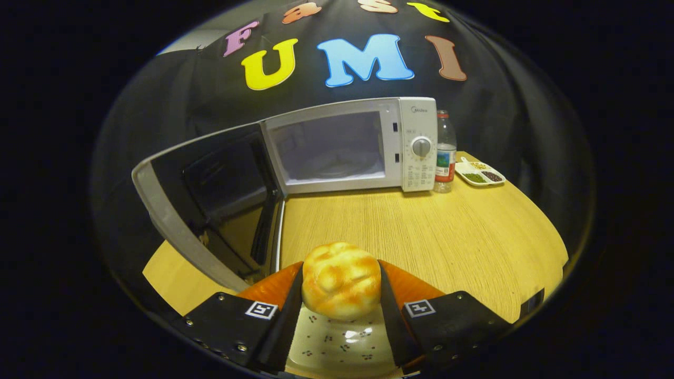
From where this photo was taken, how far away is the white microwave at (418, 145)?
30.2 centimetres

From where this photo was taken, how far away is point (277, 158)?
38.0 centimetres

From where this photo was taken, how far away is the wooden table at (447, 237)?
24.8 centimetres

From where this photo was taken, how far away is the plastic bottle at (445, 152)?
31.8 centimetres

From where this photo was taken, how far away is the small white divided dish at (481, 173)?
37.7 centimetres

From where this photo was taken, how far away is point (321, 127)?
32.2 centimetres

